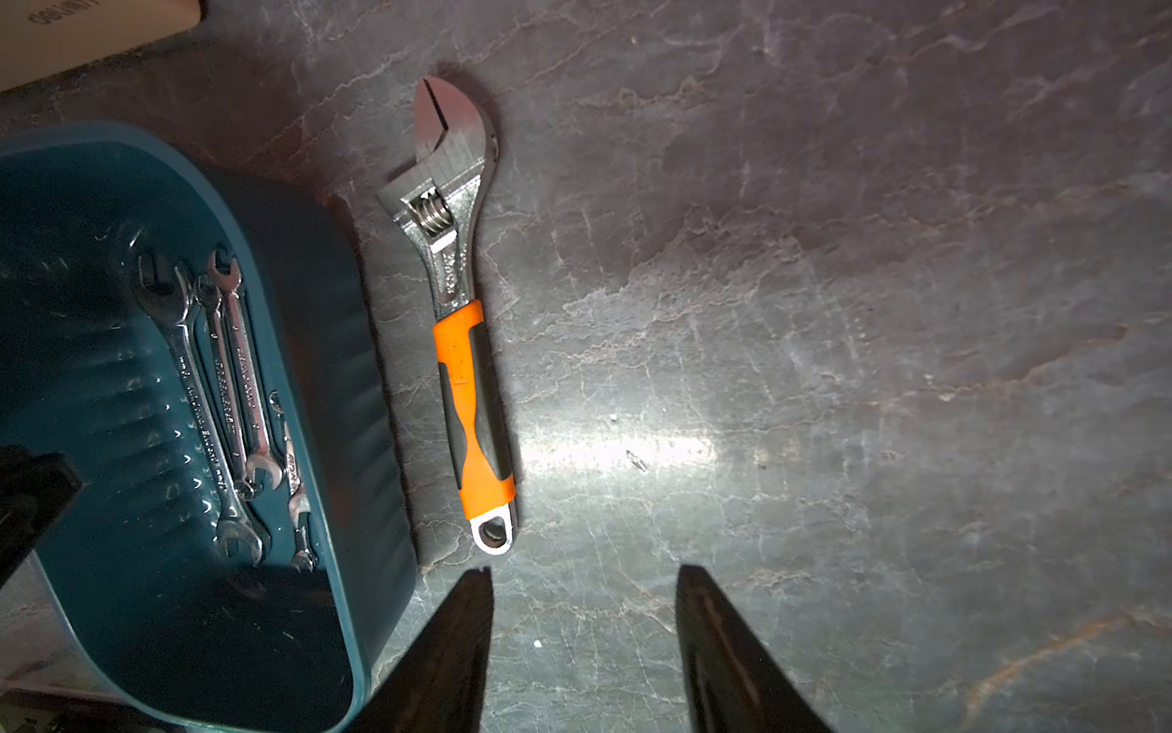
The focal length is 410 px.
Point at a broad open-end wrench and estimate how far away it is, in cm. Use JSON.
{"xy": [165, 299], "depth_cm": 21.7}
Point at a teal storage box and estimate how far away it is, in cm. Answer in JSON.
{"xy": [229, 645], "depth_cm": 23.2}
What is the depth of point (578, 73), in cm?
16.0
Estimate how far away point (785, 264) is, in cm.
16.3
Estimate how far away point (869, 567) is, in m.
0.188
